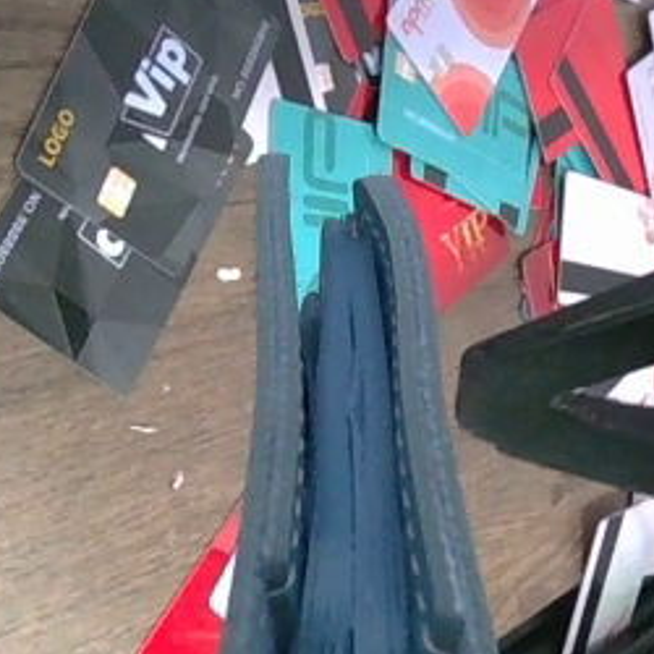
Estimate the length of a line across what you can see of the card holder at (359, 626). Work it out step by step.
Real size: about 1.4 cm
Edge pixels: (234, 584), (482, 584)
Size in pixels = 482 - 234 = 248 px
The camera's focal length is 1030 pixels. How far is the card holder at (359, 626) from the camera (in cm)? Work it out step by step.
Depth = focal length * real size / size in pixels = 1030 * 1.4 / 248 = 5.8 cm
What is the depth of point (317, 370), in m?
0.079
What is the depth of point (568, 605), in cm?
45.5
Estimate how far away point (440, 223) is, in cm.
36.3
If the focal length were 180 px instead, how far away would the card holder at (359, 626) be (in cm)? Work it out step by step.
Depth = focal length * real size / size in pixels = 180 * 1.4 / 248 = 1.0 cm
